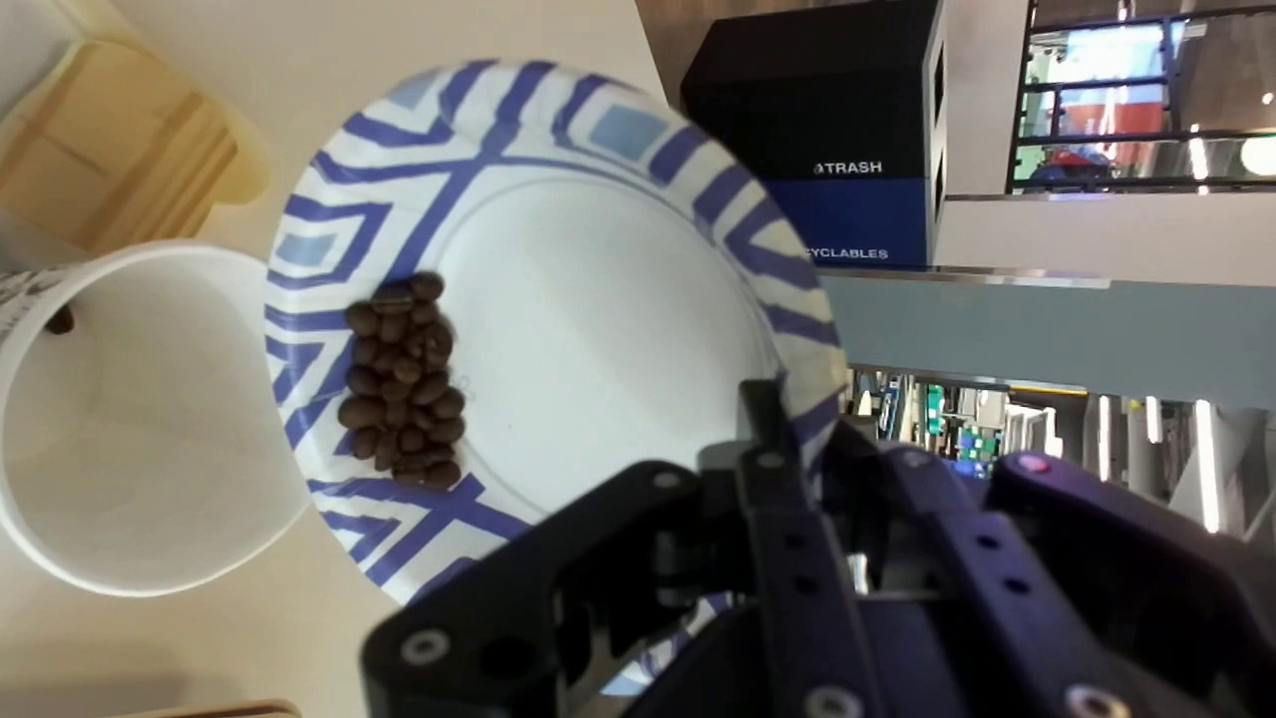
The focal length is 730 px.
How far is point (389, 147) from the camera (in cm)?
17.0
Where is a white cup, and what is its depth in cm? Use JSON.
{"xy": [153, 490], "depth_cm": 22.9}
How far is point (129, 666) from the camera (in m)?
0.290
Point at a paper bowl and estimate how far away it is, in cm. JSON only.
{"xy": [515, 178], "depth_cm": 17.8}
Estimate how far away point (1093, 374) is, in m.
2.934
